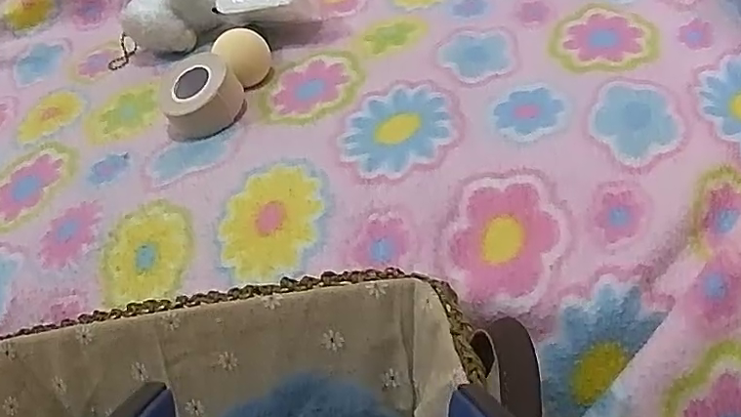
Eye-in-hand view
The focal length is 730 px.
(1) How much is the width of the beige tape roll (cm)? A rough figure will do. Tell me briefly.
Solution: Measured across, the beige tape roll comes to 5 cm.
(2) Estimate the distance from the camera to the beige tape roll. Give it in cm. A rough figure will do. Tell me briefly.
Solution: The depth at the beige tape roll is 42 cm.
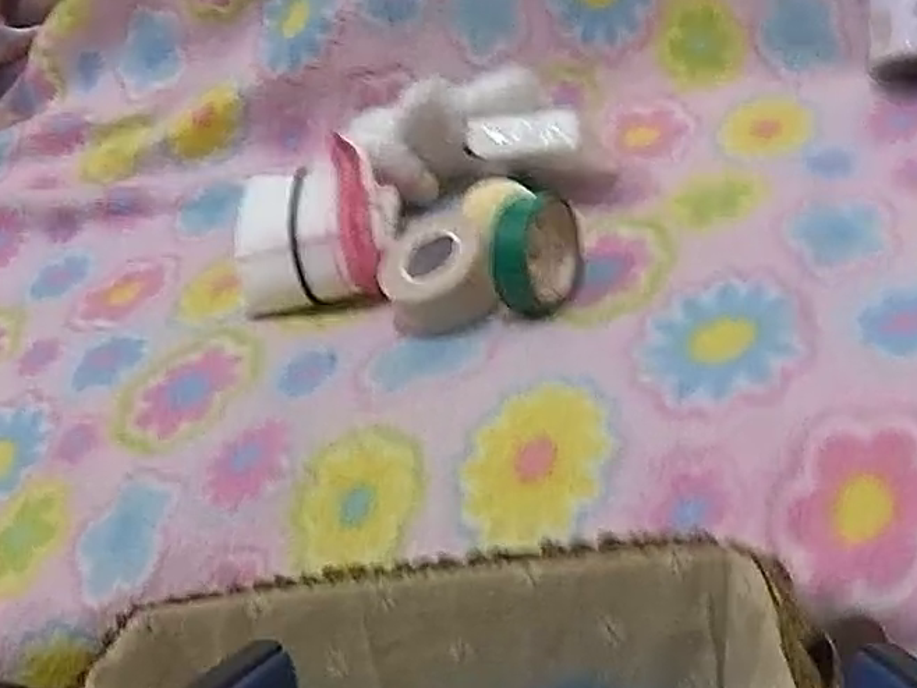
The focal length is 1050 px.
(3) Estimate the distance from the camera to the beige tape roll located at (x=439, y=286). Give it in cm. A rough figure will do. Answer in a sentence.
Solution: The depth at the beige tape roll located at (x=439, y=286) is 42 cm.
